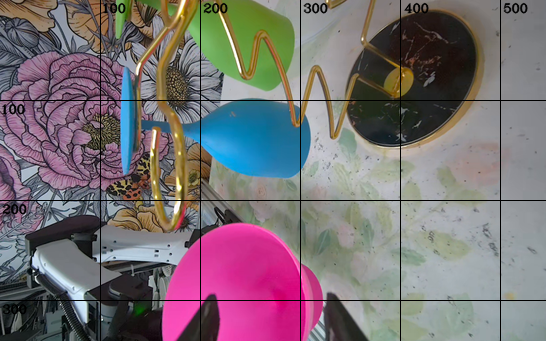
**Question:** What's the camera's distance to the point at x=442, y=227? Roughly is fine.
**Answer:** About 11 inches

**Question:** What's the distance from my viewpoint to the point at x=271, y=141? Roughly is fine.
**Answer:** About 9 inches

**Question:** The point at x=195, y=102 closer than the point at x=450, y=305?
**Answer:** No

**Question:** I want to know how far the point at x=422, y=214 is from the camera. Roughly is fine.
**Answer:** About 11 inches

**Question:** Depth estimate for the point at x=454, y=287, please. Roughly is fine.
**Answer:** About 10 inches

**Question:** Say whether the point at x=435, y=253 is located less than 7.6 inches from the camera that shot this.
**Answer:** No

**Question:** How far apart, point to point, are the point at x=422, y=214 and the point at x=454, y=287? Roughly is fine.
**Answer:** About 3 inches

